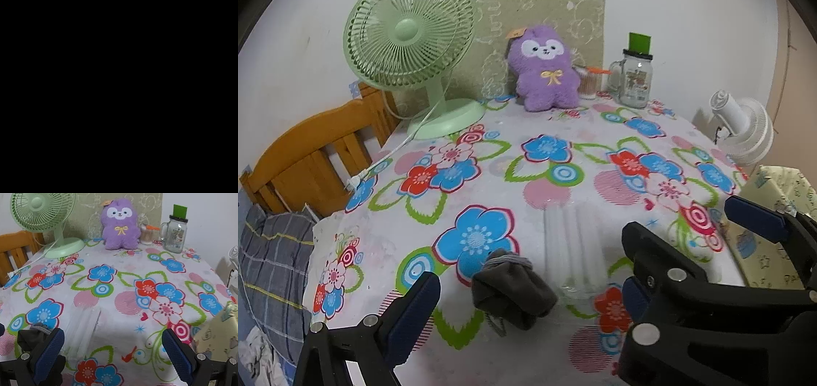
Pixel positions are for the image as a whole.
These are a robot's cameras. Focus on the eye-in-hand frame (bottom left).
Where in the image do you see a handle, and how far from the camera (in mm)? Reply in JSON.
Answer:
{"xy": [161, 235], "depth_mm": 509}

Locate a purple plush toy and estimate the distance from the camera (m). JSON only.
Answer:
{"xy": [120, 225], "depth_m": 0.400}

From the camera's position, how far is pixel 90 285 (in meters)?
0.29

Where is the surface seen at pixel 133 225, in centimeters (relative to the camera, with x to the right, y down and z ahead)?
(5.5, -22.8, 41.7)

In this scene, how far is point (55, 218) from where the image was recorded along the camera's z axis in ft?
0.98

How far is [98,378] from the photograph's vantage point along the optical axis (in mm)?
142

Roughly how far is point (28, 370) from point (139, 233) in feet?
1.57

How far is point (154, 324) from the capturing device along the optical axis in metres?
0.21

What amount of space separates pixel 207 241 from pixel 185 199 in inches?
10.19

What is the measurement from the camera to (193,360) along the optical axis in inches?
2.46

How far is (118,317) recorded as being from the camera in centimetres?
22.3

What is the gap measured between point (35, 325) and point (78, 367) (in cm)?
9.1

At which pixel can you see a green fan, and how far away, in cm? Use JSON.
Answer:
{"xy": [45, 208], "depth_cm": 25.9}

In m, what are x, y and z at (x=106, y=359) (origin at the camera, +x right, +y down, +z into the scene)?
(-0.017, 0.101, 0.164)

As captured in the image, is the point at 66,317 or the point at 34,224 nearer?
the point at 66,317

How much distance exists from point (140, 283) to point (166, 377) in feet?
0.69

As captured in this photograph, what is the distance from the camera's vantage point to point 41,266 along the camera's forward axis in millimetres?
361

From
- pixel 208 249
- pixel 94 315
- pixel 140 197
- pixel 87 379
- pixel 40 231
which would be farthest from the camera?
pixel 208 249

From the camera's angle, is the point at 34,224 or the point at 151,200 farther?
the point at 151,200

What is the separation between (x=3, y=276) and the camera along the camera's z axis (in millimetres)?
602
